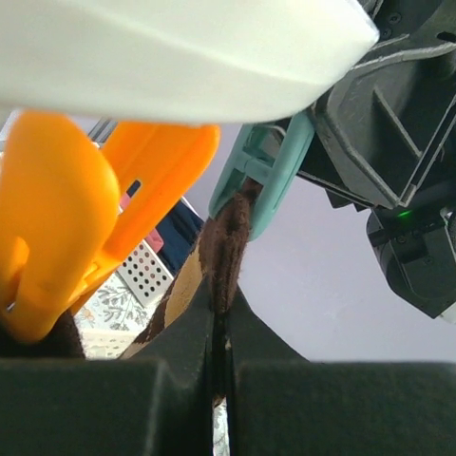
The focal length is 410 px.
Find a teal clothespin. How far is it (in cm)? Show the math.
Pixel: (250, 163)
Opposite edges: (230, 155), (290, 182)
Apparent span = sqrt((290 - 230)^2 + (182 - 155)^2) = 66 px
Actual span ≈ 2.2 cm
Depth = focal length * actual span / apparent span = 410 * 2.2 / 66 = 13.7 cm
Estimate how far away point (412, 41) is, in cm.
14.6
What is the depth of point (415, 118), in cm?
17.1
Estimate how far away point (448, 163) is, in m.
0.261
